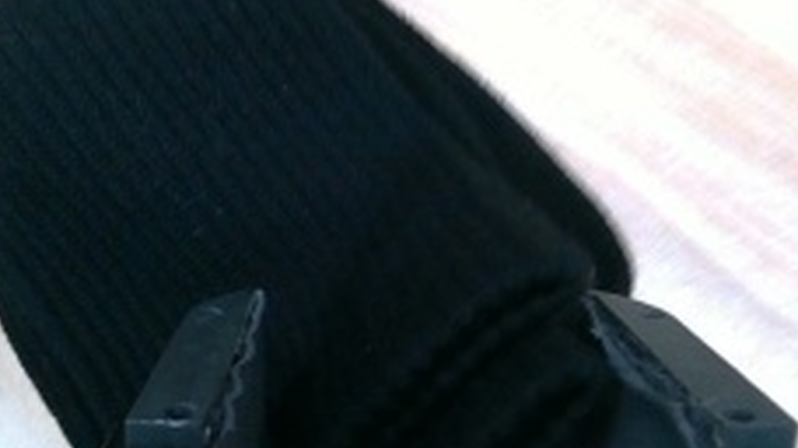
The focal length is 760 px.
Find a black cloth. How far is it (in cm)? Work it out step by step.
Position in the image: (211, 134)
Edges: (37, 382), (523, 133)
Size in the image = sqrt((523 - 37)^2 + (382 - 133)^2) = 546 px
Actual size: about 9.0 cm
Depth = focal length * actual size / size in the image = 760 * 9.0 / 546 = 12.5 cm
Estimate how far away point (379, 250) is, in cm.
10.7
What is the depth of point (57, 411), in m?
0.118
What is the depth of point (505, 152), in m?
0.127
